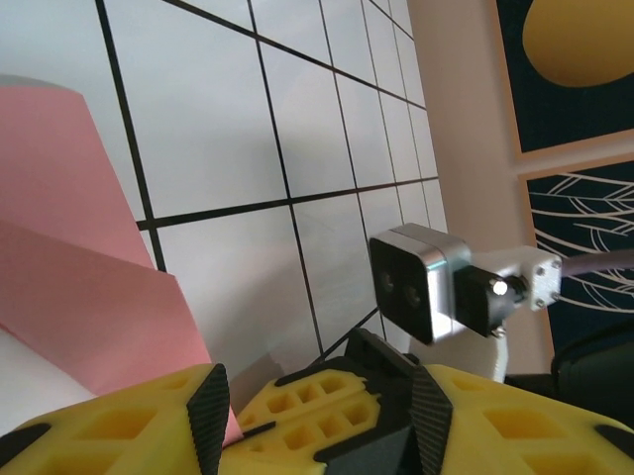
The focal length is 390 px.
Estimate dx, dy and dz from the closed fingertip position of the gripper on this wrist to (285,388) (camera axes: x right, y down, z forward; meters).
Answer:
(-0.014, 0.030, 0.075)

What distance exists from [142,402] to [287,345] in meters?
0.152

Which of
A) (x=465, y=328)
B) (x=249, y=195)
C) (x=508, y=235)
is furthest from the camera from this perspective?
(x=508, y=235)

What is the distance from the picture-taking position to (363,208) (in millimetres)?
331

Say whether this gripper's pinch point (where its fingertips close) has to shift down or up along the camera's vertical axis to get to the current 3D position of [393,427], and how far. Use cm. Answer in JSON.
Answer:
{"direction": "down", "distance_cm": 3.3}

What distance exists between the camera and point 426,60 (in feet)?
2.003

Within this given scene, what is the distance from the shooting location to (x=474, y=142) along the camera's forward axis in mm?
607

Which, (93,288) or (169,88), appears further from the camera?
(169,88)

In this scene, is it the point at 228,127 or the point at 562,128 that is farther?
the point at 562,128

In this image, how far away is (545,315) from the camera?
0.615 metres

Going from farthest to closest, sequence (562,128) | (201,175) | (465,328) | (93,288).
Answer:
(562,128), (201,175), (465,328), (93,288)

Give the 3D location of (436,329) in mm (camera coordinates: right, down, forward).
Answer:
(47, 35, 152)

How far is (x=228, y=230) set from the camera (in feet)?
0.629

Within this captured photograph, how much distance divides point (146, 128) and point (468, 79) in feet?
1.852

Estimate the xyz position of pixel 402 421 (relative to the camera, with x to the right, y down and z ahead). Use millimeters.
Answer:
(32, 67, 143)

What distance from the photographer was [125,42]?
0.510 feet

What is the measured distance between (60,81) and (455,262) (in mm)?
153

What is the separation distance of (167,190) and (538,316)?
634 mm

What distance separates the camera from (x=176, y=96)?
0.572ft

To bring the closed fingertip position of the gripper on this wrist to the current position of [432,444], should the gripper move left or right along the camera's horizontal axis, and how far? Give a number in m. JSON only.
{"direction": "right", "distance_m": 0.023}

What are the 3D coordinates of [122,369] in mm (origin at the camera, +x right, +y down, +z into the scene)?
(-65, 43, 130)

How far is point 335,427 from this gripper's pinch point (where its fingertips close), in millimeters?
63

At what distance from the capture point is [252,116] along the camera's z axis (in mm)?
219

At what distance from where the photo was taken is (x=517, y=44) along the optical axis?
22.04 inches

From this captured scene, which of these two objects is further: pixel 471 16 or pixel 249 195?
pixel 471 16

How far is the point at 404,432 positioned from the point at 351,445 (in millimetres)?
20

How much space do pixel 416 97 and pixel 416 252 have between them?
0.443 m
